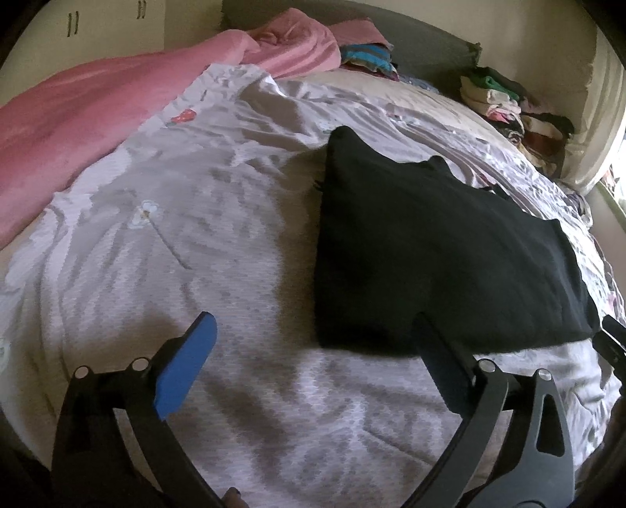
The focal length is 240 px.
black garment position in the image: <438, 266>
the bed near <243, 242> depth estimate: 7.0 inches
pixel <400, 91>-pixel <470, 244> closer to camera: pixel <470, 244>
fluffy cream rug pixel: not found
